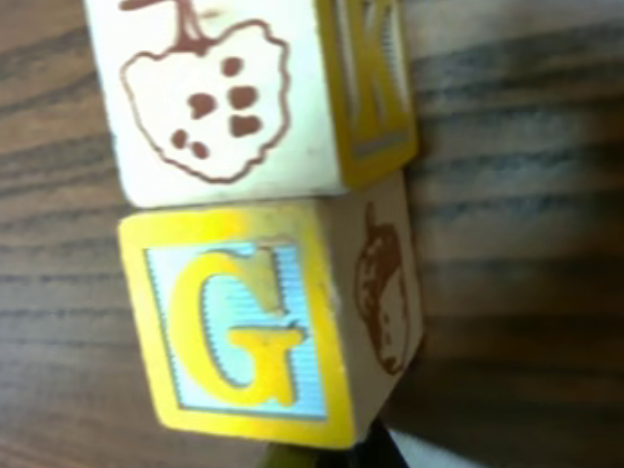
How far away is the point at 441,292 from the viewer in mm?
93

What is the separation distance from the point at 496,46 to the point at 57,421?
0.420 ft

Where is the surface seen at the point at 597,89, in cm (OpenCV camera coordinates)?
(3.8, -1.9, 7.6)

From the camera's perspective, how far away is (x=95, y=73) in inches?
4.40

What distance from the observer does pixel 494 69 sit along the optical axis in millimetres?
81

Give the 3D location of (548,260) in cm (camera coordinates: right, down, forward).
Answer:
(3.4, 0.4, 8.4)

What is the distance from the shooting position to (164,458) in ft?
0.427

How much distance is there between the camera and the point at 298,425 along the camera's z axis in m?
0.073

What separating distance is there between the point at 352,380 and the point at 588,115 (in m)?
0.047

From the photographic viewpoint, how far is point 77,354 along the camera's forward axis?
0.134 meters

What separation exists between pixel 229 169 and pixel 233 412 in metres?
0.032

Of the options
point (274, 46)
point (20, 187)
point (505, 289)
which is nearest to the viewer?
point (274, 46)

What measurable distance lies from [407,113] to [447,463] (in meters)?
0.059

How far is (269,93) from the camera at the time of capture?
0.065 metres

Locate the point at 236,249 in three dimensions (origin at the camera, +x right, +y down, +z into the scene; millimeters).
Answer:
(-9, 2, 72)

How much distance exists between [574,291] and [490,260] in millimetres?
12

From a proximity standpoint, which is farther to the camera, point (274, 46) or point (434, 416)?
point (434, 416)

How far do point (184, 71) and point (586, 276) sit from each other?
61 mm

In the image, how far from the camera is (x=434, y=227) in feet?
0.296

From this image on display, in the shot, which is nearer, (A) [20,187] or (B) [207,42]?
(B) [207,42]

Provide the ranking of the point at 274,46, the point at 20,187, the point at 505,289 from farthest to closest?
the point at 20,187, the point at 505,289, the point at 274,46

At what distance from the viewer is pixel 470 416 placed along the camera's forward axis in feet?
0.315

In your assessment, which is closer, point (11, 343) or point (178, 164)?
point (178, 164)
